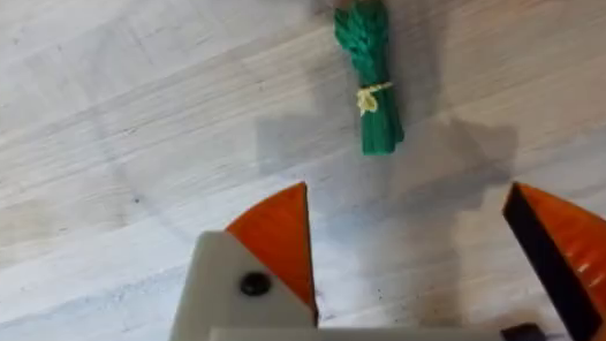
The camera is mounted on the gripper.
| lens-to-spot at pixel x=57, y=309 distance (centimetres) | 36 |
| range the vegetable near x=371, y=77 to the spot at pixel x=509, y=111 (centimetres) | 11 |
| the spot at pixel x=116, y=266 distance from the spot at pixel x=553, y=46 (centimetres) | 36 |
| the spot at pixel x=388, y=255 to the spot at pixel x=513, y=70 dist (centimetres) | 16 |
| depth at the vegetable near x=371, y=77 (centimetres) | 27 |
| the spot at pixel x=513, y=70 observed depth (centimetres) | 28 |
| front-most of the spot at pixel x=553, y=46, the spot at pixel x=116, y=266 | spot at pixel x=553, y=46 |
